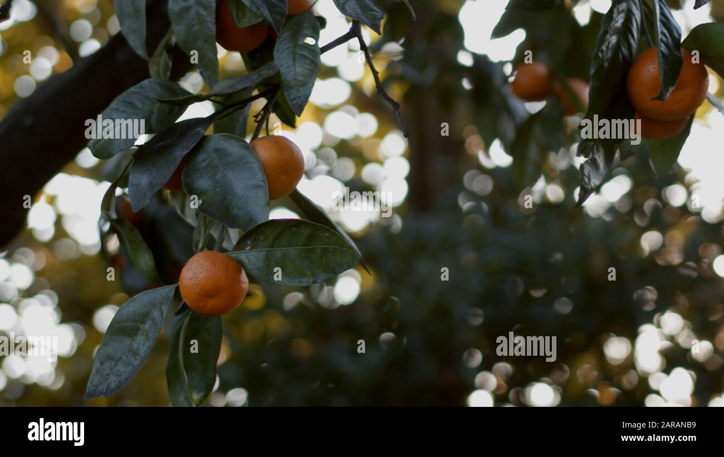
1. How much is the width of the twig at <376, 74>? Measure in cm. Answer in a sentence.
To grasp the twig at <376, 74>, the gripper must open about 0.4 cm.
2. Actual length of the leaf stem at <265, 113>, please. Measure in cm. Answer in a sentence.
The longest visible dimension of the leaf stem at <265, 113> is 4.9 cm.
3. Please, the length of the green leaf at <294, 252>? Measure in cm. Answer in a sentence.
In real life, the green leaf at <294, 252> is about 9.3 cm long.
